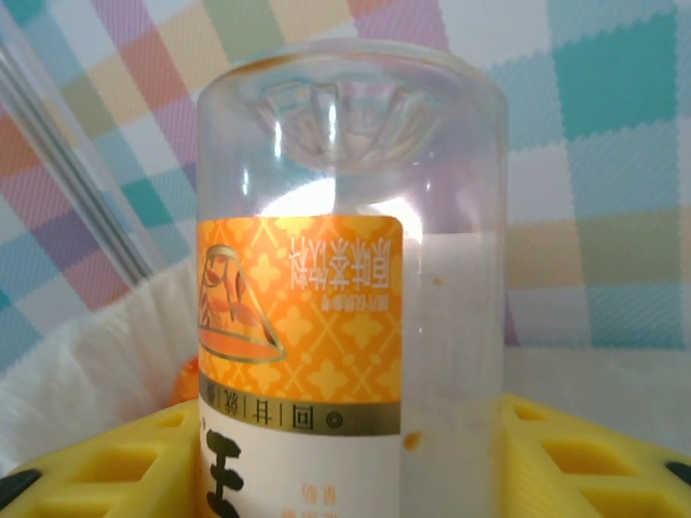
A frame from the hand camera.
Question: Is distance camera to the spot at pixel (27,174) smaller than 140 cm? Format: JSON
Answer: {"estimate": true}

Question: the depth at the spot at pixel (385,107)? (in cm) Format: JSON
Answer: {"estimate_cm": 6.5}

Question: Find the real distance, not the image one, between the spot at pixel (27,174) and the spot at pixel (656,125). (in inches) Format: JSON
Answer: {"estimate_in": 34.9}

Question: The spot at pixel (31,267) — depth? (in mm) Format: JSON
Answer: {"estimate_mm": 711}

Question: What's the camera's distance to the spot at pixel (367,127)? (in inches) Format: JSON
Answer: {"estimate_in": 2.5}

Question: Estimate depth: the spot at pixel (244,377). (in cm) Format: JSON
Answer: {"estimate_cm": 6.3}

